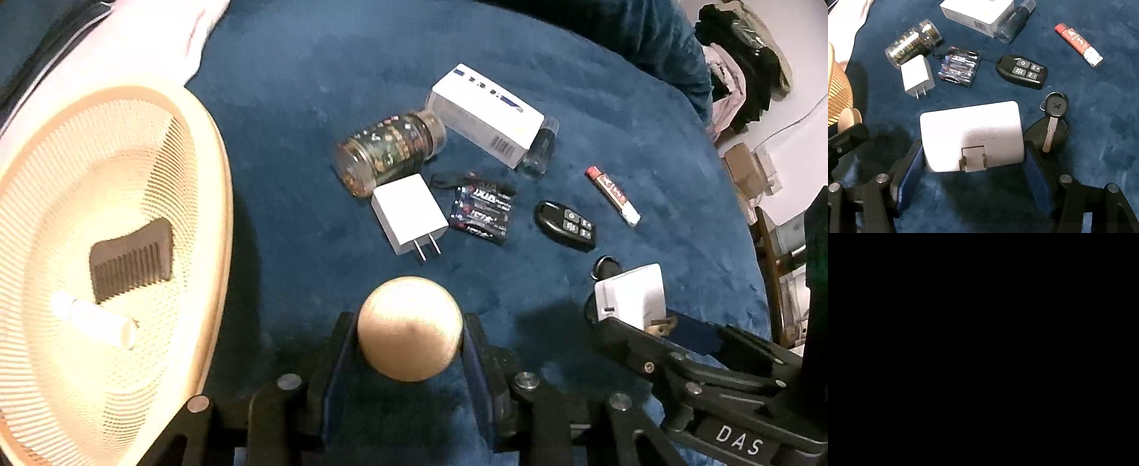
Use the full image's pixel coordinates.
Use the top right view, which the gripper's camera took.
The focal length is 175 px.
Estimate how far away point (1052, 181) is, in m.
0.07
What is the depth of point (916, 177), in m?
0.09
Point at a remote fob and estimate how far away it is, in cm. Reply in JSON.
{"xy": [1020, 71], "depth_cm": 20.1}
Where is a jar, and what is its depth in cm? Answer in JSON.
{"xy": [913, 43], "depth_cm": 23.6}
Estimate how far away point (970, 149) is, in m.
0.10
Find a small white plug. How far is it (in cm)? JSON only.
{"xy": [917, 77], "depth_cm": 23.2}
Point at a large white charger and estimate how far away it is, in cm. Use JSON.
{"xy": [972, 135], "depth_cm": 10.7}
